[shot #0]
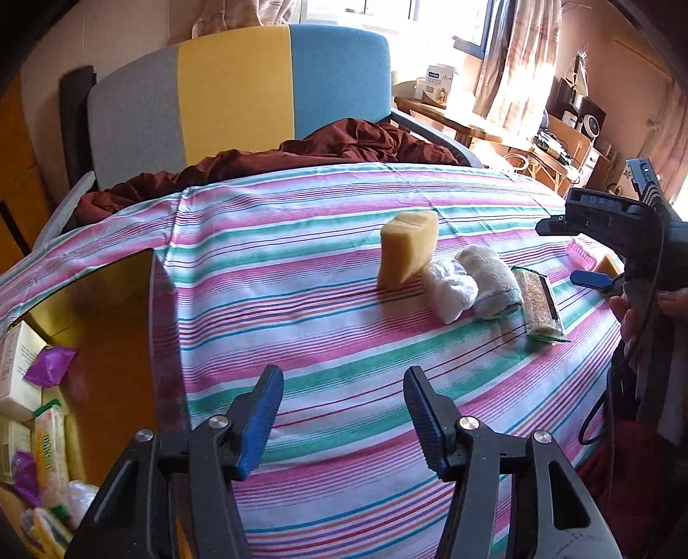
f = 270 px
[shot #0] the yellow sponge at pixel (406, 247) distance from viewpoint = 20.8 cm
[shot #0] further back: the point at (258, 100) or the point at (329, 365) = the point at (258, 100)
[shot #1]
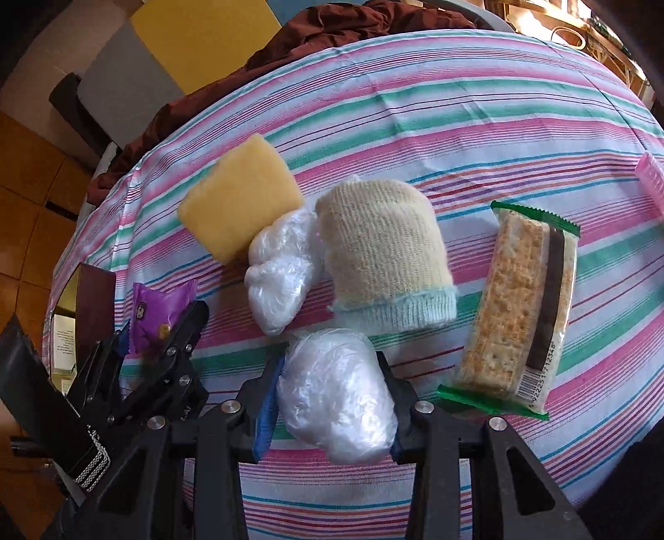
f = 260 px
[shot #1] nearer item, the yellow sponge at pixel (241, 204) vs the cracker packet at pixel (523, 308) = the cracker packet
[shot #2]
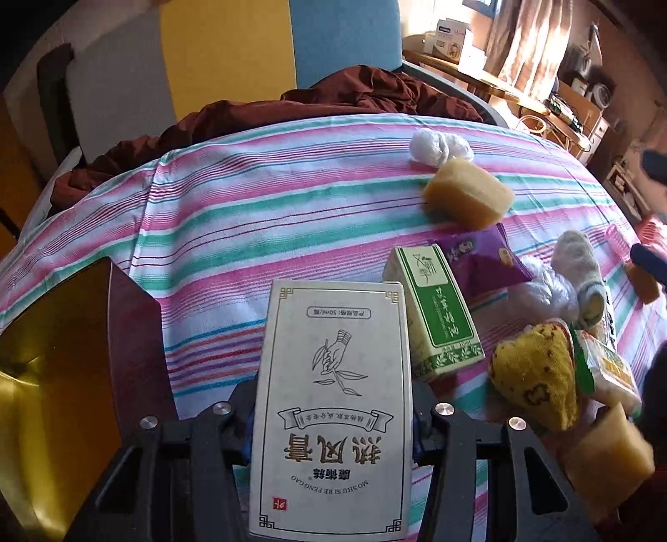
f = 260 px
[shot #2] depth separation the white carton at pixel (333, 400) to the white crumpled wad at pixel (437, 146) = 12.4 cm
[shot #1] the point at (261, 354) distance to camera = 14.6 cm
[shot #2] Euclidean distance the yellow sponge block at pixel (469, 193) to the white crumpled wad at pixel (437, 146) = 7.1 cm
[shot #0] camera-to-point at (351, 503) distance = 12.7 cm
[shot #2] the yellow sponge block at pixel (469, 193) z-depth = 16.7 cm
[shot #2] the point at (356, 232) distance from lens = 17.8 cm
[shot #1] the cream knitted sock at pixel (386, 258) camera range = 9.5 cm
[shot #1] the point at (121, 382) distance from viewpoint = 19.1 cm
